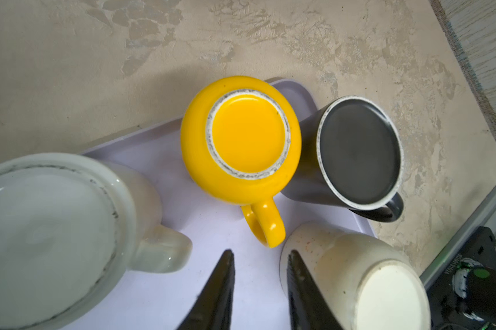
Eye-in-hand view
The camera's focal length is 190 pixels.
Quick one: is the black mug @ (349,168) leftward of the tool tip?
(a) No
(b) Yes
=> a
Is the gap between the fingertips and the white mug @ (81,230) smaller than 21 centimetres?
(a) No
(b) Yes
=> b
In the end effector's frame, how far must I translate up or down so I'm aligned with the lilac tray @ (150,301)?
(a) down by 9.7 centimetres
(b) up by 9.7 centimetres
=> a
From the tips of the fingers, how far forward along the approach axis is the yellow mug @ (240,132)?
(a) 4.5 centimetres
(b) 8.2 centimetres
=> a
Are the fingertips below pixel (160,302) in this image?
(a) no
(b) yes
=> a
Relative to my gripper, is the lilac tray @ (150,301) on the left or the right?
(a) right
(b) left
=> b
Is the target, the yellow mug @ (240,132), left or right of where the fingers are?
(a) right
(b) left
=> b
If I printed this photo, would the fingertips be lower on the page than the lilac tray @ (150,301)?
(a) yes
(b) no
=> b
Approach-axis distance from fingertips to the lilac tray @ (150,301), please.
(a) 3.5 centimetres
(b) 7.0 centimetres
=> a
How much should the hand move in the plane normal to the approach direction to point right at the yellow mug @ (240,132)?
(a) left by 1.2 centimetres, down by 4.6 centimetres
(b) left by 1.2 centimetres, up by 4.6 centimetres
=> b
